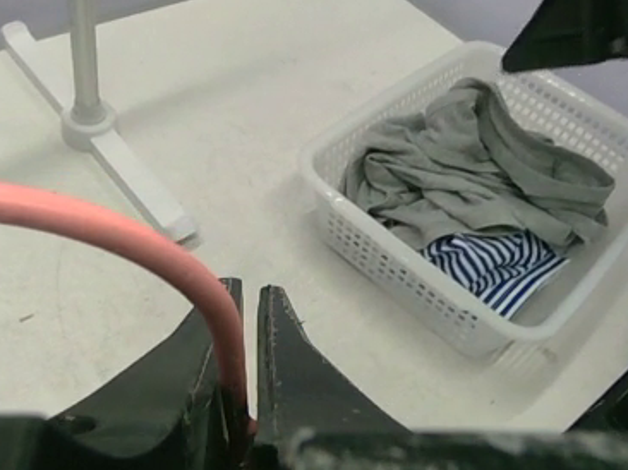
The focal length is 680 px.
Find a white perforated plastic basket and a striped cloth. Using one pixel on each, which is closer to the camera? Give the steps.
White perforated plastic basket: pixel (553, 108), depth ≈ 75.5 cm
Striped cloth: pixel (503, 268), depth ≈ 59.9 cm
Compare the depths: 59.9 < 75.5
Closer to the camera: striped cloth
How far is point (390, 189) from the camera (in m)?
0.65
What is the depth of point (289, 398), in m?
0.08
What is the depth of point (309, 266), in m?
0.66
